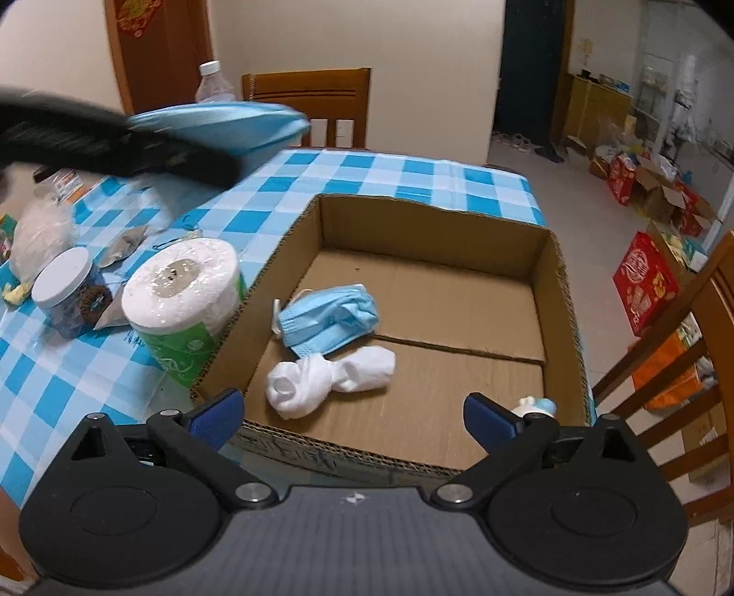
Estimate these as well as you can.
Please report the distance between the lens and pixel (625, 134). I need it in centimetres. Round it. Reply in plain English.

Along the camera's viewing axis, pixel (625, 134) is 224 centimetres out.

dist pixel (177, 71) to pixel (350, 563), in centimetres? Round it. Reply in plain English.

Measured point to point, pixel (177, 71) and pixel (350, 563) are 250 centimetres apart.

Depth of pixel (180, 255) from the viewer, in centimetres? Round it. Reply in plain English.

Pixel (180, 255) appears at a camera distance of 25 centimetres.

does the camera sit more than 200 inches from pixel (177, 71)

No.

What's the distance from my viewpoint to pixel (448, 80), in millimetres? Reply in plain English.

Pixel (448, 80) lies at roughly 1551 millimetres from the camera.

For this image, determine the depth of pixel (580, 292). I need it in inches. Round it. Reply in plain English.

Pixel (580, 292) is at a depth of 55 inches.

